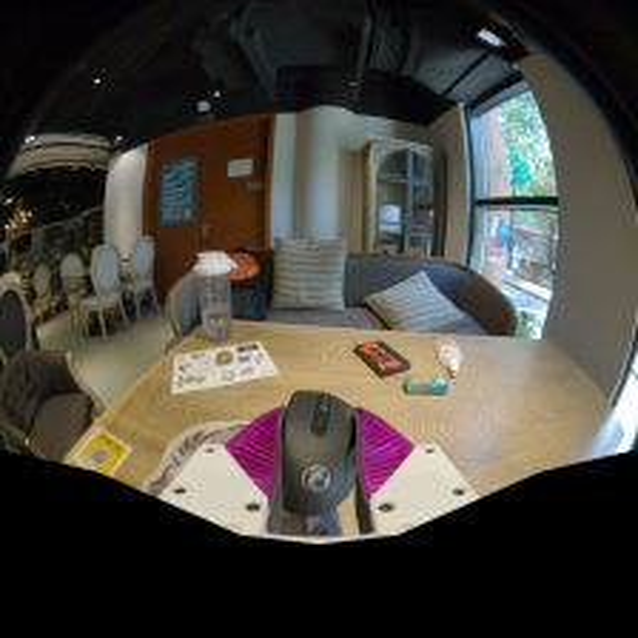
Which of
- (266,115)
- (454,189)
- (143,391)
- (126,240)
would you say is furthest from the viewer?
(126,240)

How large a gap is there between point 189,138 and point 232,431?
3457mm

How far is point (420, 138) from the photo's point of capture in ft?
7.308

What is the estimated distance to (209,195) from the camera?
2.581 m

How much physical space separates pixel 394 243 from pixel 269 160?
170.3 cm

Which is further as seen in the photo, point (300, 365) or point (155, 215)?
point (155, 215)

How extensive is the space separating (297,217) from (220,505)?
9.461ft

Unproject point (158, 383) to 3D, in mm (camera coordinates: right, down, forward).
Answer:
(-328, 132, 416)

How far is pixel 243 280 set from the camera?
1322 millimetres

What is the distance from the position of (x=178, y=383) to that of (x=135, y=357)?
6.548 feet

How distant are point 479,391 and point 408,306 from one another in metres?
0.917

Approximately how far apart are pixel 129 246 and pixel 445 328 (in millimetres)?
3802

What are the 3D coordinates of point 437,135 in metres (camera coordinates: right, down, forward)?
(1.343, -2.084, 2.001)

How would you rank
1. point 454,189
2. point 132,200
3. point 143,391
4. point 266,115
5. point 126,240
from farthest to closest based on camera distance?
point 126,240
point 132,200
point 266,115
point 454,189
point 143,391

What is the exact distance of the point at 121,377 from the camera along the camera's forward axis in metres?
1.512

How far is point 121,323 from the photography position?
2454 millimetres

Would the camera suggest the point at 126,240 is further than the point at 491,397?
Yes

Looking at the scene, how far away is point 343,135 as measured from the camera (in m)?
2.224

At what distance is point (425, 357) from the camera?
0.562m

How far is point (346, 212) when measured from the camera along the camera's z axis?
2.608m

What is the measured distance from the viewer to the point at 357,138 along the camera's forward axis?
226.2 centimetres

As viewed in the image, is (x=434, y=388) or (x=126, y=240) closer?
(x=434, y=388)

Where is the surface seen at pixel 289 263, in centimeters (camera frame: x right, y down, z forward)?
(-18.1, -32.6, 145.8)
